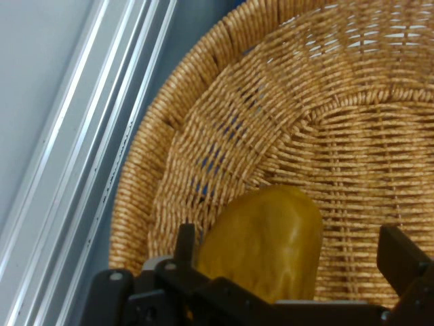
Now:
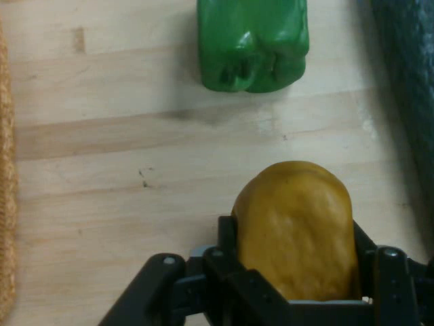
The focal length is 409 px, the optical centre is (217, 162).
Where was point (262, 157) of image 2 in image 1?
out of view
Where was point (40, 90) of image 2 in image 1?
out of view
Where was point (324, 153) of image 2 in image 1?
out of view
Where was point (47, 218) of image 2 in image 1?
out of view
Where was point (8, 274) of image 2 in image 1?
out of view
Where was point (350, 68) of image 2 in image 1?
out of view
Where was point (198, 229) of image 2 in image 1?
out of view
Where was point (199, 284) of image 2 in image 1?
moved
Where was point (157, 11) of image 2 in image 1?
out of view
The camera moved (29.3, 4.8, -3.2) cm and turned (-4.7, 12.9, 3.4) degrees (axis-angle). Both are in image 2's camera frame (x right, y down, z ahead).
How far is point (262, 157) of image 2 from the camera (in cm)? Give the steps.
Match in image 1: out of view, so can't triangulate
Depth by eye ≈ 25.7 cm
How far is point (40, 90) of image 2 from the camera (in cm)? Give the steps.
Match in image 1: out of view, so can't triangulate
Depth by eye ≈ 27.2 cm
